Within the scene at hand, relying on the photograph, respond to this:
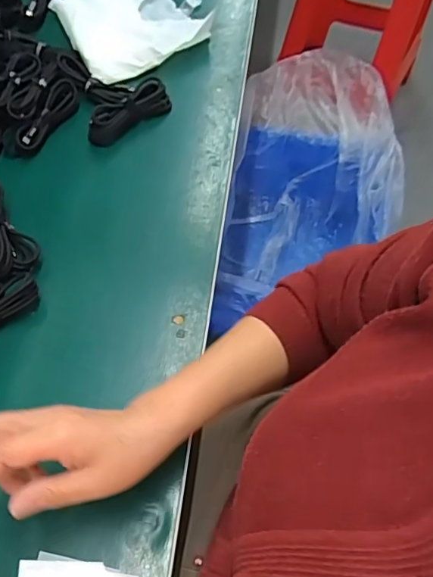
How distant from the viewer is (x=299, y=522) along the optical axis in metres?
0.243

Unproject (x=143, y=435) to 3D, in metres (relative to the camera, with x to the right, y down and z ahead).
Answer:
(-0.051, 0.104, 0.316)

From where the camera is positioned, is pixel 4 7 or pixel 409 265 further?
pixel 4 7

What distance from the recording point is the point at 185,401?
1.158 ft

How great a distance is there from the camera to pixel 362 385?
0.851 ft

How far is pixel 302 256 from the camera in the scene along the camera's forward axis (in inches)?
62.79

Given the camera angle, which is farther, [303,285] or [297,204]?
[297,204]

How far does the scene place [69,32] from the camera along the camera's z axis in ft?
2.354

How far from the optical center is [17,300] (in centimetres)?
45.7

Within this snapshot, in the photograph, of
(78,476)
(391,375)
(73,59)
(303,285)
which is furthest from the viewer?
(73,59)

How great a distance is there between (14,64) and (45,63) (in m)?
0.063

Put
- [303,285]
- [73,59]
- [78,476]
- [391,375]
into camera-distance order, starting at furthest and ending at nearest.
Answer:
[73,59]
[303,285]
[78,476]
[391,375]

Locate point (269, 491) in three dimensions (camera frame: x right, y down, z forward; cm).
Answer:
(2.9, 11.5, 26.1)

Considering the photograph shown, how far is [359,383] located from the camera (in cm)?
26.2

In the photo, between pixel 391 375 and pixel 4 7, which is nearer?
pixel 391 375

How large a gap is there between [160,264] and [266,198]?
3.784 ft

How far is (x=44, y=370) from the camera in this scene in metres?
0.444

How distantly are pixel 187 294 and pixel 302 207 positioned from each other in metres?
1.214

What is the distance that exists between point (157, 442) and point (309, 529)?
12.5 centimetres

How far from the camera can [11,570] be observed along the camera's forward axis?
0.380 m

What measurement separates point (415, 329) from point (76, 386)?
0.305 m

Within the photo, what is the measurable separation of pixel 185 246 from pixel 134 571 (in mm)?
336

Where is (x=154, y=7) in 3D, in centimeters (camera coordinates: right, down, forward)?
(-10.5, -38.5, 79.5)
